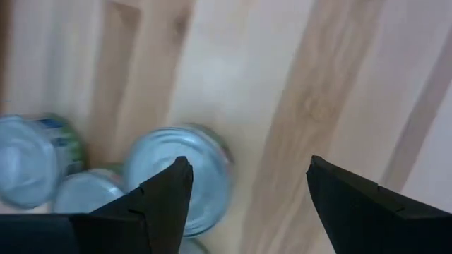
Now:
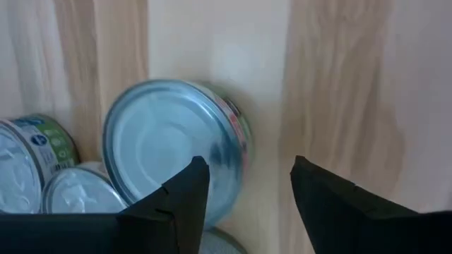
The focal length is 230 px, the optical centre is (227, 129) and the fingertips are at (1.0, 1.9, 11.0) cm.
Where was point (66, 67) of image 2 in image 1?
[96, 86]
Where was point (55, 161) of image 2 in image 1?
[69, 162]
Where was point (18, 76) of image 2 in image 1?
[46, 79]
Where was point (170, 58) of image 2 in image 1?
[189, 105]
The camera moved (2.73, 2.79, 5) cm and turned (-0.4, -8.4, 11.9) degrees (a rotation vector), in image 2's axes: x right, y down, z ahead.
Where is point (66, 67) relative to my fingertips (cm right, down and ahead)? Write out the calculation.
Match in image 1: (96, 86)
Lens distortion: small
Corrected for the turn = (96, 86) rotated by (0.4, 8.4, -11.9) degrees = (132, 110)
Shift in x = 132 - 66 = 66 px
Pixels from centre = 132 - 227 = -95 px
Depth = (focal length * move right - pixels from centre * move ahead) / shift = (230 * 2.73 - (-95) * 5) / 66 = (627.9 - (-475)) / 66 = 1102.9 / 66 = 16.7 cm
Right of the camera ≈ -11.9 cm
Down from the camera ≈ -4.6 cm
Offset = (right, down, depth) - fingertips = (-11.9, -4.6, 16.7) - (1.0, 1.9, 11.0) = (-12.9, -6.5, 5.7) cm
Between the fingers? no
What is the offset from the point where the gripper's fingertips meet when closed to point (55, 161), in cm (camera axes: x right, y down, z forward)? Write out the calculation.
Match in image 1: (69, 162)
Lens distortion: small
Corrected for the turn = (69, 162) rotated by (0.4, 8.4, -11.9) degrees = (123, 184)
Shift in x = 123 - 55 = 68 px
Pixels from centre = 123 - 227 = -104 px
Depth = (focal length * move right - pixels from centre * move ahead) / shift = (230 * 2.73 - (-104) * 5) / 68 = (627.9 - (-520)) / 68 = 1147.9 / 68 = 16.9 cm
Right of the camera ≈ -12.9 cm
Down from the camera ≈ 2.4 cm
Offset = (right, down, depth) - fingertips = (-12.9, 2.4, 16.9) - (1.0, 1.9, 11.0) = (-13.9, 0.5, 5.9) cm
Between the fingers? no
